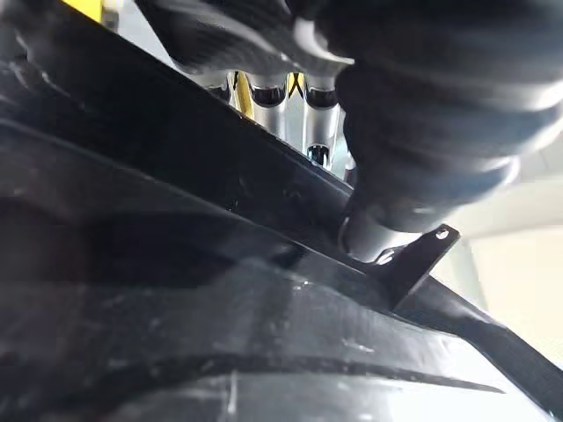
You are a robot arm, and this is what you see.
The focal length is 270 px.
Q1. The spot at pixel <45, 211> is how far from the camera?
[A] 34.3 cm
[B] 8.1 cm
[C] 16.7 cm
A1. [B] 8.1 cm

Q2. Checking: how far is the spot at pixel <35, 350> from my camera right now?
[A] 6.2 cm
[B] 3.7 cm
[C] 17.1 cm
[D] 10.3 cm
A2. [A] 6.2 cm

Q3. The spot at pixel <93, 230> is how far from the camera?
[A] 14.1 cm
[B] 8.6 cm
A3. [B] 8.6 cm

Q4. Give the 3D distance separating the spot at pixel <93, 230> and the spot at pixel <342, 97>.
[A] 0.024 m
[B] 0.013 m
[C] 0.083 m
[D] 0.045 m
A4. [C] 0.083 m

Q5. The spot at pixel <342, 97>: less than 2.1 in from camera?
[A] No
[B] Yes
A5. [A] No

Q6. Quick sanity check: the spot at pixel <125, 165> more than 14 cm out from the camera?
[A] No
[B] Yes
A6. [A] No

